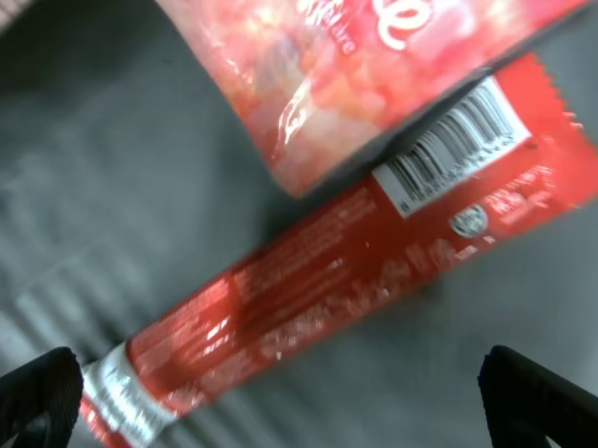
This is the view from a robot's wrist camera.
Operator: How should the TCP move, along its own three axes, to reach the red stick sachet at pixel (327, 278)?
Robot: To get to the red stick sachet at pixel (327, 278): 0.5 inches right, 0.6 inches up and 0.6 inches forward.
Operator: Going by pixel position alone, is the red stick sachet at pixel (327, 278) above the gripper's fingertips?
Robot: Yes.
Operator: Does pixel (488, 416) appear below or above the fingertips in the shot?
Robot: Pixel (488, 416) appears below the fingertips in the shot.
